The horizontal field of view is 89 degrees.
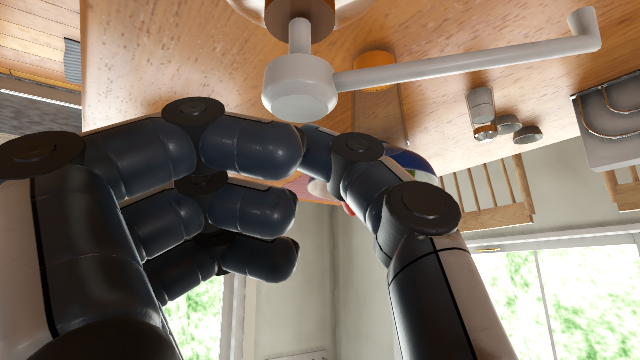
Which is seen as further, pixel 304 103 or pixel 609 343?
pixel 609 343

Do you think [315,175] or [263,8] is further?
[263,8]

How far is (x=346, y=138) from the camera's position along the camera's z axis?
12.1 centimetres

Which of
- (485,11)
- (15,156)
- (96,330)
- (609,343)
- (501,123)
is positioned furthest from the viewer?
(609,343)

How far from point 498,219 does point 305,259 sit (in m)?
1.529

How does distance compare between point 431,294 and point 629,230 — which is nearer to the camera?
point 431,294

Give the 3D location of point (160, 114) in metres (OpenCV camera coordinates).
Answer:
(-0.041, -0.017, 0.084)

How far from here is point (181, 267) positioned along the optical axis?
10.4 cm

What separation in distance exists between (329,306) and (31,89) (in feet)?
7.492

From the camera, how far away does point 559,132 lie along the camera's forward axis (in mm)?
695

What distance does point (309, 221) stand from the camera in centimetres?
255.6

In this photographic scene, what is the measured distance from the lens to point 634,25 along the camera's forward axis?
0.395m

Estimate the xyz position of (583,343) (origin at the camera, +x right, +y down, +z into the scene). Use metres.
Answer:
(3.282, 2.037, 4.093)

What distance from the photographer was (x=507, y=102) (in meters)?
0.569

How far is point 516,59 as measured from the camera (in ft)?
0.385

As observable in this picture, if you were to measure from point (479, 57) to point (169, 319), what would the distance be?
19.684 ft

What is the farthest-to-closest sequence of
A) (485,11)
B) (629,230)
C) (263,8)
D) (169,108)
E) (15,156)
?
(629,230) > (485,11) > (263,8) > (169,108) > (15,156)

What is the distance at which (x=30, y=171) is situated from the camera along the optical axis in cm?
6.2

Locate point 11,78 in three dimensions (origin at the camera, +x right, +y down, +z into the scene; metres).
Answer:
(-1.631, -0.536, 1.737)

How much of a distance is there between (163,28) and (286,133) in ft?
1.282

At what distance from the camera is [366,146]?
0.381 ft

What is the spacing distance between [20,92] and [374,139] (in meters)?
2.324

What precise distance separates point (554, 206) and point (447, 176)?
1.803ft
